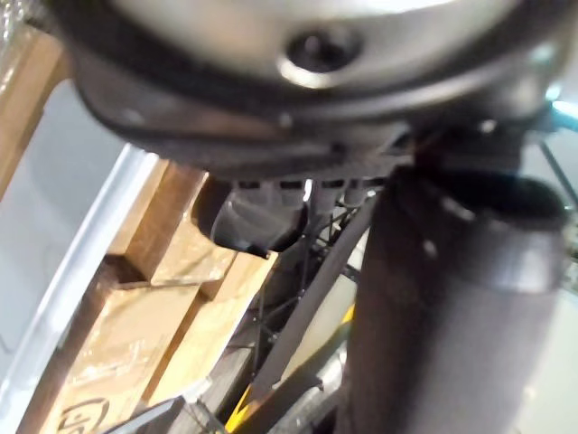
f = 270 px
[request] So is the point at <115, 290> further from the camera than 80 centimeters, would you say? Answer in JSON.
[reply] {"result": false}
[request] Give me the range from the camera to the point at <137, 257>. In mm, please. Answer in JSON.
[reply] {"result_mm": 386}
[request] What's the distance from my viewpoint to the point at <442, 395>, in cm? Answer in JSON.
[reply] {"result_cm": 5.1}
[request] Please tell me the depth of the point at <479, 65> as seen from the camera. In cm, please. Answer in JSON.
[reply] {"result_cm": 4.0}
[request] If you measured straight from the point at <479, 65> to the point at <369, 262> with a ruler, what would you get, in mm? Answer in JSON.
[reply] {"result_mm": 40}
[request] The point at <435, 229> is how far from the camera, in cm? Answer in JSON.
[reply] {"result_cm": 4.7}
